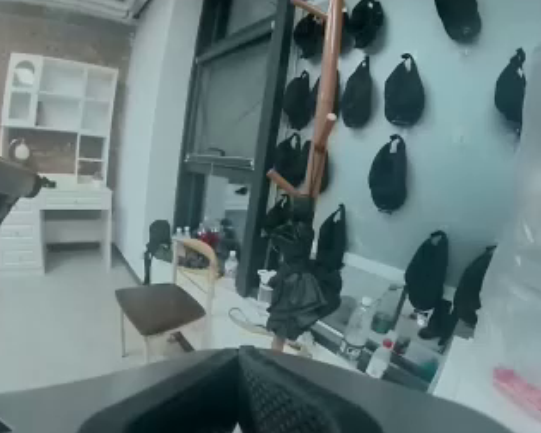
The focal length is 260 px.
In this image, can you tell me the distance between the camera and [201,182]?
6.749 ft

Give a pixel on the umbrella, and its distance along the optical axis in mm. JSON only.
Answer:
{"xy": [304, 289], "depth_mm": 467}

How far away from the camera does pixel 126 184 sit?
7.257 ft

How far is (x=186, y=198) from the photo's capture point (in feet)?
6.595

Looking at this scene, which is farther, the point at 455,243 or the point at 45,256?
the point at 45,256

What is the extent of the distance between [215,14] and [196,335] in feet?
7.835

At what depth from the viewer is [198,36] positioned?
1.788 metres

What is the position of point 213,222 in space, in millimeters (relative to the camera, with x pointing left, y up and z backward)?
(450, -48, -2031)

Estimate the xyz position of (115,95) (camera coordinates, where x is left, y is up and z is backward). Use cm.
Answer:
(158.8, 128.5, -228.8)

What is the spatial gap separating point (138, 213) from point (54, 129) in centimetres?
122.6

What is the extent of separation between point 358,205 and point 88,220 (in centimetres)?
260.8

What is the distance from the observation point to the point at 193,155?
72.42 inches

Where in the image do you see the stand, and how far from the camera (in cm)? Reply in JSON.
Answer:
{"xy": [335, 36], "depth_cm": 46.5}

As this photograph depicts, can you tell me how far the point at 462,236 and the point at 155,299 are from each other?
1.286m

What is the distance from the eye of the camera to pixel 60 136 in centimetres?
195.4

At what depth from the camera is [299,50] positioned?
120.5 cm

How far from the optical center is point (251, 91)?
1.405 meters

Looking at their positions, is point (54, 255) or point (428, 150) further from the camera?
point (54, 255)

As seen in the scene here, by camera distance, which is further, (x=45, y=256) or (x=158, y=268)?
(x=45, y=256)
